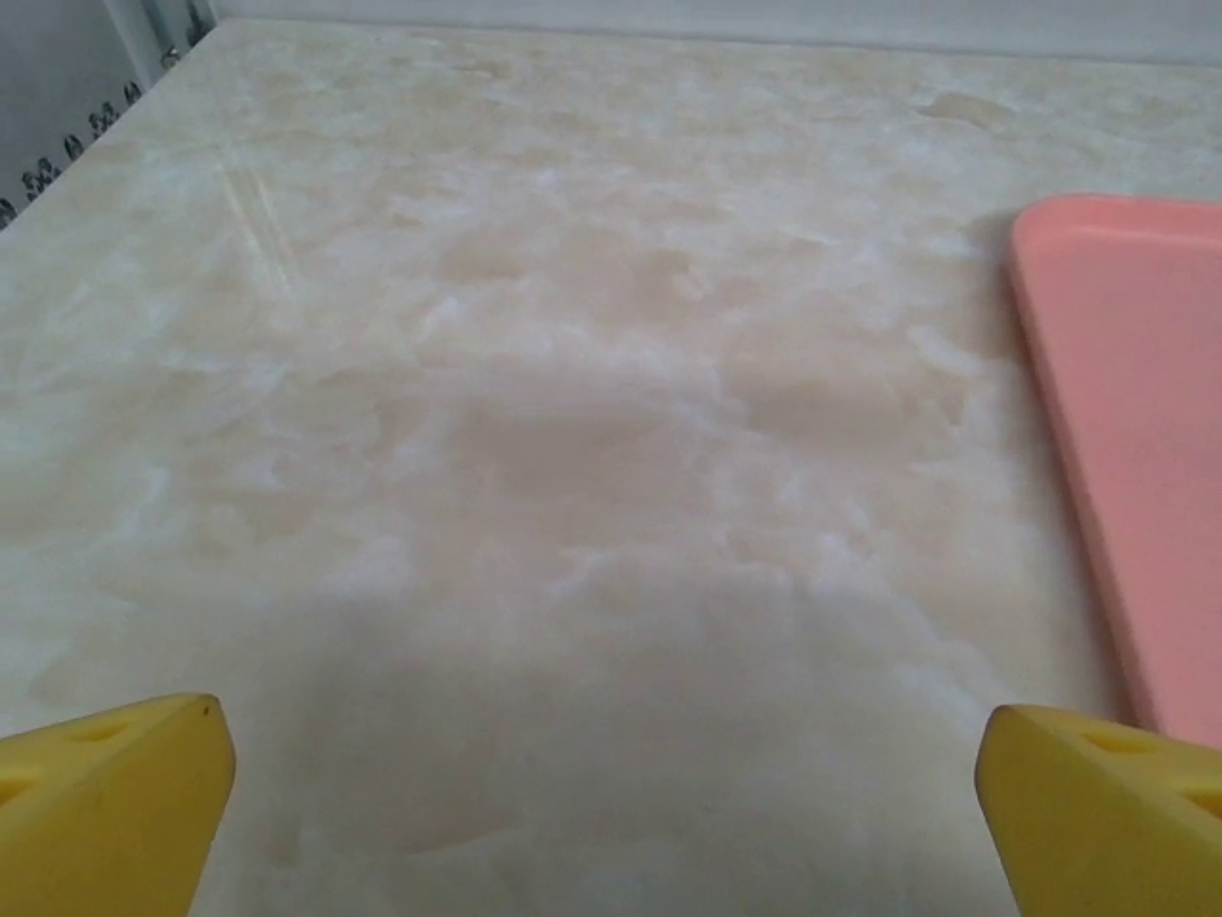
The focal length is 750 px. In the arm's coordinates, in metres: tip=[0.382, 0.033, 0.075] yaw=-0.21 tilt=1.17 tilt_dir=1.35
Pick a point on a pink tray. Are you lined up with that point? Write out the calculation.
Pink tray: pixel (1117, 276)
Going straight down, the gripper lands at: (594, 864)
Gap right in the picture ≈ 0.173 m
Gap up in the picture ≈ 0.174 m
Picture right, in the arm's axes = (cos(yaw), sin(yaw)) = (cos(-0.21), sin(-0.21)) = (0.978, -0.208)
Picture up, in the arm's axes = (-sin(yaw), cos(yaw)) = (0.208, 0.978)
Move = gap right × picture right + gap up × picture up = 0.173 × (0.978, -0.208) + 0.174 × (0.208, 0.978) = (0.205, 0.134) m
New position = tip + move = (0.382, 0.033) + (0.205, 0.134) = (0.587, 0.167) m
Distance to move = √(0.205² + 0.134²) = 0.245 m
Lined up (within 0.02 m)? 0.245 ≥ 0.02, so no
